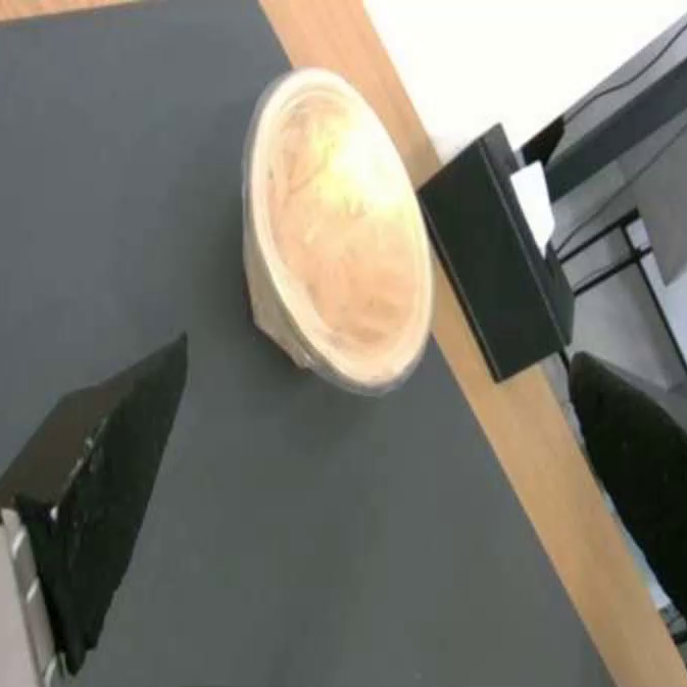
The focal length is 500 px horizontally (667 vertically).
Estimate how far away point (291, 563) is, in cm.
28.4
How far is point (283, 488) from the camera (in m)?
0.295
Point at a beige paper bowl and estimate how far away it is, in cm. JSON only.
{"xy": [337, 251], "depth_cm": 36.6}
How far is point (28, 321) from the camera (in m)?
0.215
